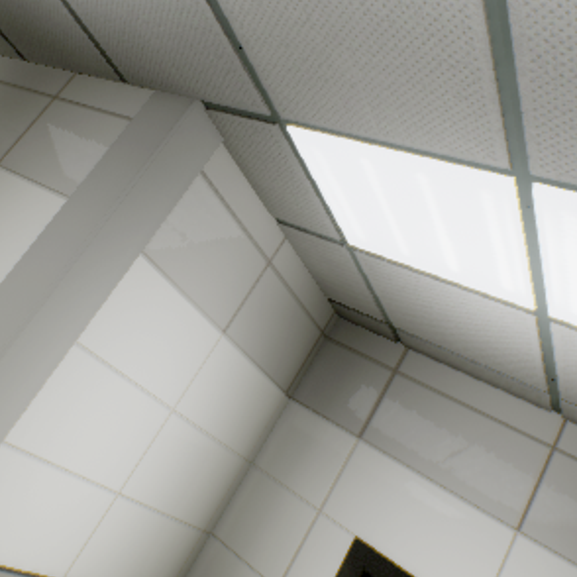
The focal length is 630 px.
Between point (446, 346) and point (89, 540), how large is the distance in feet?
7.42

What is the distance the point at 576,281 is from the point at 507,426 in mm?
1761

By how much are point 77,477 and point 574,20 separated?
2.83 meters

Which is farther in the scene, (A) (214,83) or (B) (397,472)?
(B) (397,472)

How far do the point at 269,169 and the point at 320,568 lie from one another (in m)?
2.41

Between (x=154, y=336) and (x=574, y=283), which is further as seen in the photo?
(x=154, y=336)

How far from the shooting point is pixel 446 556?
3811 mm

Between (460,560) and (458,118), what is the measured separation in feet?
8.93

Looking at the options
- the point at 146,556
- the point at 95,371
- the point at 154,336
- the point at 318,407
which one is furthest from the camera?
the point at 318,407

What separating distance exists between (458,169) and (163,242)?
1451mm

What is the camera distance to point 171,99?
287 centimetres

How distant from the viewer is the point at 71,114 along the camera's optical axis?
3.16 metres

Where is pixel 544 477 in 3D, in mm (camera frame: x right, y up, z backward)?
(1388, -1006, -3822)

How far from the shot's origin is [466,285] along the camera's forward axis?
3.02 m

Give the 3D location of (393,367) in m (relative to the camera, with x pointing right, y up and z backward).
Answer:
(0.68, -0.49, -4.41)

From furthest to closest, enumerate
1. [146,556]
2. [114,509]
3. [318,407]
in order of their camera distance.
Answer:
[318,407], [146,556], [114,509]

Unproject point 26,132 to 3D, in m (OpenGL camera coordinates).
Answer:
(-1.44, 0.86, -3.24)

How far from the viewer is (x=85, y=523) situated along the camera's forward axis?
328 centimetres

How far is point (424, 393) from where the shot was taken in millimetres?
4258

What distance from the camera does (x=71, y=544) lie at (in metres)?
3.26

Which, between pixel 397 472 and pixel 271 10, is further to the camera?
pixel 397 472

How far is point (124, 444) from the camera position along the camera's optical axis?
130 inches

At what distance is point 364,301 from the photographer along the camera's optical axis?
4067 millimetres
